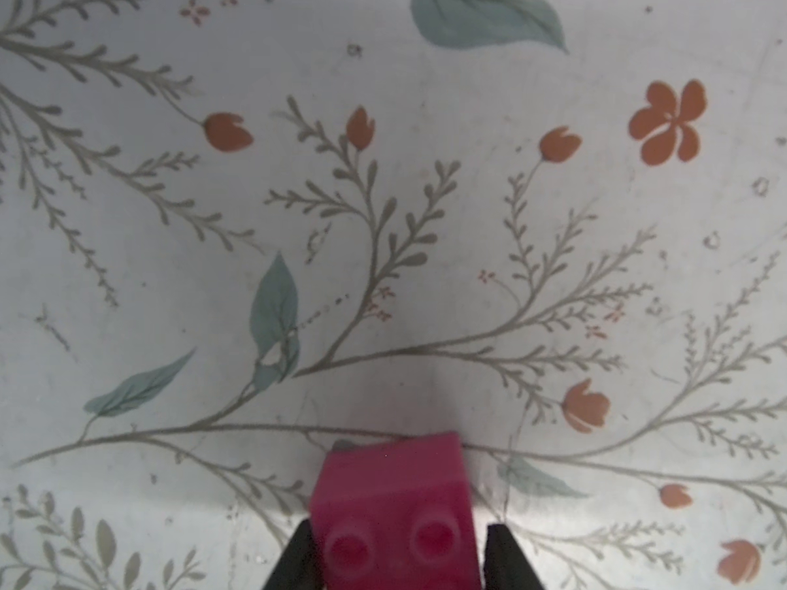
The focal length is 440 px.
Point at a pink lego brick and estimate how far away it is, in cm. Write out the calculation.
Position in the image: (388, 508)
Edge pixels: (320, 558), (474, 532)
Span in pixels = sqrt((474 - 320)**2 + (558 - 532)**2) = 156 px
Actual span ~ 2.9 cm
Depth = focal length * actual span / span in pixels = 440 * 2.9 / 156 = 8.2 cm
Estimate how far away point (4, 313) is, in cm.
9.8
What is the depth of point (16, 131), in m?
0.09
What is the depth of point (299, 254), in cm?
9.6
